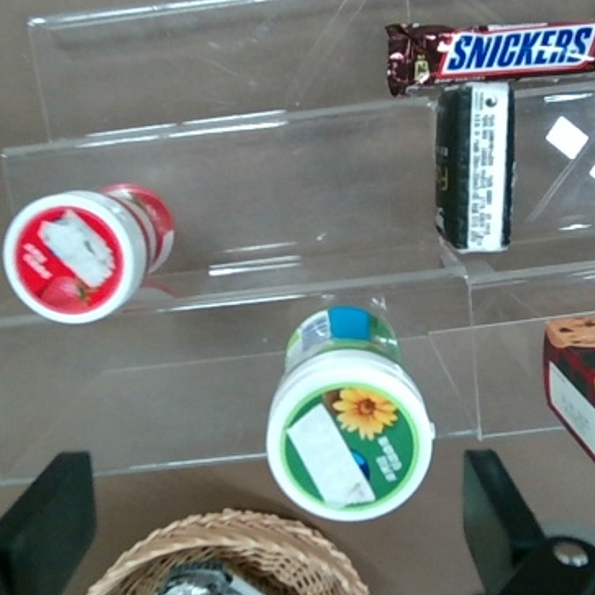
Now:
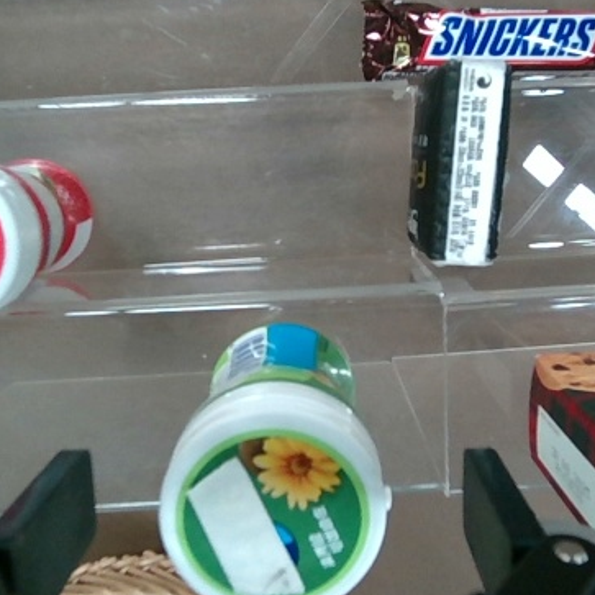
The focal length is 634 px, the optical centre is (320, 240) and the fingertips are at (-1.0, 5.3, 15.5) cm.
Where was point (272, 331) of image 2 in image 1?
[332, 313]
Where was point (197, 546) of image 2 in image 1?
[296, 469]
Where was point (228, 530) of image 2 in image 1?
[318, 456]
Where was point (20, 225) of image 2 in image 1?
[132, 242]
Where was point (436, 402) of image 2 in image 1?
[467, 365]
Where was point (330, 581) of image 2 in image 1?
[393, 490]
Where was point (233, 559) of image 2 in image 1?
[322, 477]
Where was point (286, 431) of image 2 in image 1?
[355, 383]
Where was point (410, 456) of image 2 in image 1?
[448, 408]
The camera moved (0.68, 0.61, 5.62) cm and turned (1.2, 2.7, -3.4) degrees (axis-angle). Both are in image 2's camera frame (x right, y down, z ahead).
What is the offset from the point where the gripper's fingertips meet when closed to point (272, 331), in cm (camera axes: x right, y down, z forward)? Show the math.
In image 1: (332, 313)
Lens distortion: small
With the camera's turn undone = (332, 313) rotated by (-1.2, -2.7, 3.4) degrees = (297, 326)
Disparity in x = 297 - 272 = 25 px
Pixels from centre = 297 - 320 = -23 px
Depth = (focal length · move right - pixels from centre · move ahead) / disparity = (634 · 0.68 - (-23) · 5.62) / 25 = (431.12 - (-129.26)) / 25 = 560.38 / 25 = 22.4 cm
Right of the camera = (x - centre x) · depth / focal length = (272 - 320) · 22.4 / 634 = -1.7 cm
Down from the camera = (y - centre y) · depth / focal length = (331 - 240) · 22.4 / 634 = 3.2 cm
Offset = (right, down, depth) - fingertips = (-1.7, 3.2, 22.4) - (-1.0, 5.3, 15.5) = (-0.7, -2.1, 6.9) cm
Would the fingertips close on that exact spot? no
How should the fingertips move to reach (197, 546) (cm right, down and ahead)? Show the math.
In image 1: (296, 469)
Lens distortion: small
With the camera's turn undone = (296, 469) rotated by (-1.2, -2.7, 3.4) degrees = (252, 482)
Disparity in y = 482 - 546 = -64 px
Pixels from centre = 482 - 240 = 242 px
Depth = (focal length · move down - pixels from centre · move ahead) / disparity = (634 · 0.61 - 242 · 5.62) / (-64) = (386.74 - 1360.04) / (-64) = -973.3 / (-64) = 15.2 cm
Right of the camera = (x - centre x) · depth / focal length = (197 - 320) · 15.2 / 634 = -2.9 cm
Down from the camera = (y - centre y) · depth / focal length = (546 - 240) · 15.2 / 634 = 7.3 cm
Offset = (right, down, depth) - fingertips = (-2.9, 7.3, 15.2) - (-1.0, 5.3, 15.5) = (-1.9, 2.0, -0.3) cm
Would the fingertips close on that exact spot? no
